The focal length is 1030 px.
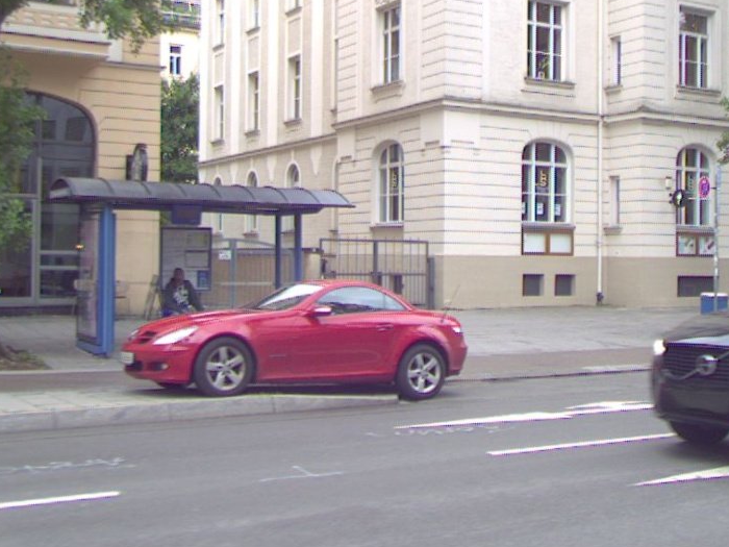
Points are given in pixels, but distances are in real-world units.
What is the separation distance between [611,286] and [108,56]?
1547 centimetres

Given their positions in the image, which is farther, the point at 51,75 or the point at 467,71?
the point at 467,71

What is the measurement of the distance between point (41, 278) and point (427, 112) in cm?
1096

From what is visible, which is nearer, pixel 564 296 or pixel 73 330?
pixel 73 330

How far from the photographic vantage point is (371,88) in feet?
99.9

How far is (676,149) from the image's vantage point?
30008 mm

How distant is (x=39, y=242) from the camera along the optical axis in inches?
889

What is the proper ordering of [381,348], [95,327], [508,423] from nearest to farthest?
[508,423], [381,348], [95,327]

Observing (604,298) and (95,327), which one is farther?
(604,298)

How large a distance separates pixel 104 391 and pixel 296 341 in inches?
81.7

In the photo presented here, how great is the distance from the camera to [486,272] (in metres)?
28.1

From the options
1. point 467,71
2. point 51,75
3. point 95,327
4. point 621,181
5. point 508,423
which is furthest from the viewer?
point 621,181

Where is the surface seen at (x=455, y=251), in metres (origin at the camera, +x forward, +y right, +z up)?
(27.62, 2.48, 0.57)

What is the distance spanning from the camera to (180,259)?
17.5 meters

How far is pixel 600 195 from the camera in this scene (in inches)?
1190

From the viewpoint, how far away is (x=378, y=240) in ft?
100

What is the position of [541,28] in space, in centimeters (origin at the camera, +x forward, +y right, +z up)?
(3266, 568, 759)

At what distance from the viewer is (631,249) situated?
29.1 m

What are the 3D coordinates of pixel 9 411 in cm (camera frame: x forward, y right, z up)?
(944, -321, -120)

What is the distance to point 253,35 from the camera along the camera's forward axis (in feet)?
135

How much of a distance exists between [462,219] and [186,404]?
59.9ft

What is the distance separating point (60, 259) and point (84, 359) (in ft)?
31.5

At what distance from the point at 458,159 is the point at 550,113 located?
3522mm
